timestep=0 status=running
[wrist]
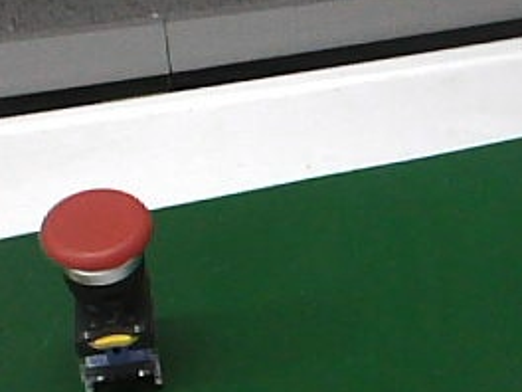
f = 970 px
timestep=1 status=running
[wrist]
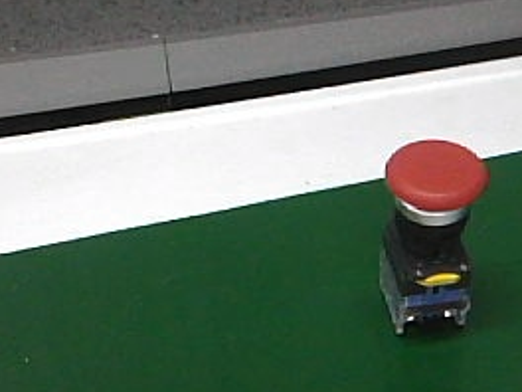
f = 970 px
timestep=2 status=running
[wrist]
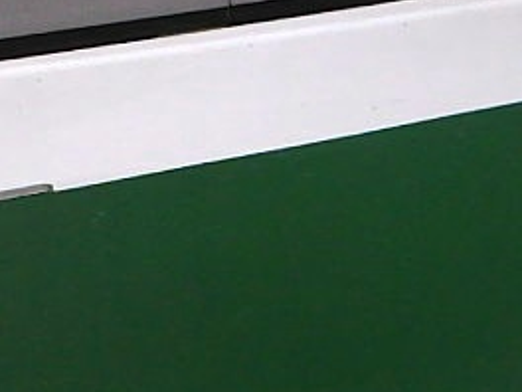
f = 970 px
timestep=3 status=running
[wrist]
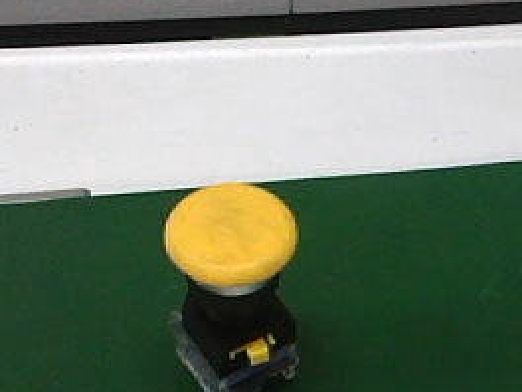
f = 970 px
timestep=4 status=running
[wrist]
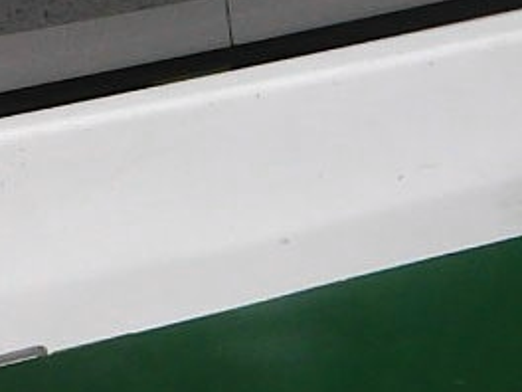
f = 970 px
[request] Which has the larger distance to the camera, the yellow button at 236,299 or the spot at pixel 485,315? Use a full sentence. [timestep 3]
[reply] Between the yellow button at 236,299 and the spot at pixel 485,315, the object deeper in the scene is the spot at pixel 485,315.
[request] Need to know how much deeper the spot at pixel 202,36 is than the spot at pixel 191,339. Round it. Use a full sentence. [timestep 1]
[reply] Measured from the camera, the spot at pixel 202,36 sits behind the spot at pixel 191,339 by 0.21 m.
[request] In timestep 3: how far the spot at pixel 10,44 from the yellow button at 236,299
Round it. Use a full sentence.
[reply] In the real scene, the spot at pixel 10,44 and the yellow button at 236,299 are separated by 0.33 m, point to point.
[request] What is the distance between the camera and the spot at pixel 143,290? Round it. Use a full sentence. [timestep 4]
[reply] Looking through the camera, the spot at pixel 143,290 is about 0.45 m away.
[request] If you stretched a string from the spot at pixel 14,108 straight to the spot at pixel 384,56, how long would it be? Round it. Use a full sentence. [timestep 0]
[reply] The spot at pixel 14,108 and the spot at pixel 384,56 sit about 0.24 m from each other.
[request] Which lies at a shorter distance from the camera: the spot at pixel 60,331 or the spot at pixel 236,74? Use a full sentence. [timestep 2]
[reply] Of the spot at pixel 60,331 and the spot at pixel 236,74, the lower depth value goes to the spot at pixel 60,331.
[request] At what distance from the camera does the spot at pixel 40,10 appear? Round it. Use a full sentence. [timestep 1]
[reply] The camera is separated from the spot at pixel 40,10 by 0.58 m.
